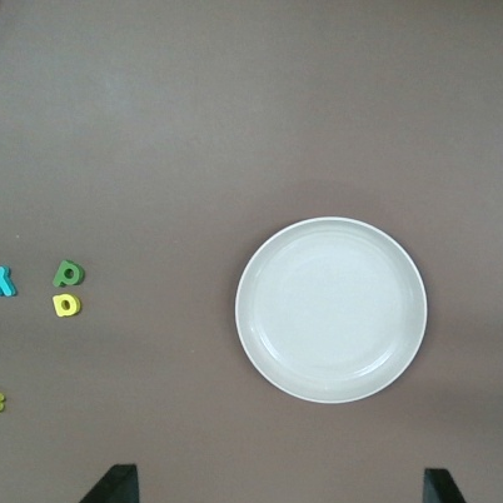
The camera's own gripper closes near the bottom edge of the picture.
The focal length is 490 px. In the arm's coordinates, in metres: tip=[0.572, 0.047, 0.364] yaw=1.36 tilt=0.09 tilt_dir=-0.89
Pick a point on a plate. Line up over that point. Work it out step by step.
Plate: pixel (332, 307)
Going straight down, the gripper lands at: (322, 296)
Error right in the picture ≈ 0.011 m
Error up in the picture ≈ -0.011 m
Picture right, in the arm's axes = (cos(yaw), sin(yaw)) = (cos(1.36), sin(1.36)) = (0.209, 0.978)
Picture up, in the arm's axes = (-sin(yaw), cos(yaw)) = (-0.978, 0.209)
Move = error right · picture right + error up · picture up = 0.011 · (0.209, 0.978) + (-0.011) · (-0.978, 0.209) = (0.013, 0.008) m
Target = tip + move = (0.572, 0.047) + (0.013, 0.008) = (0.585, 0.055) m
Distance to move = √(0.013² + 0.008²) = 0.015 m
Already lined up (within 0.02 m)? 0.015 < 0.02, so yes
